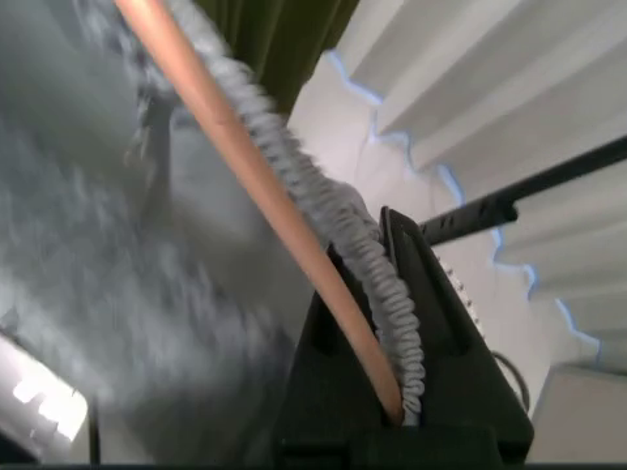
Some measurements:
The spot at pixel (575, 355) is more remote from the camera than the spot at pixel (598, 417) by 0.24m.
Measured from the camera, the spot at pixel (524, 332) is 1.44m away.
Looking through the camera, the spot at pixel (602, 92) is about 0.87m away.
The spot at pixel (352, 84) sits 1.37m from the camera.
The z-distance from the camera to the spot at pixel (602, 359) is 1.51m.
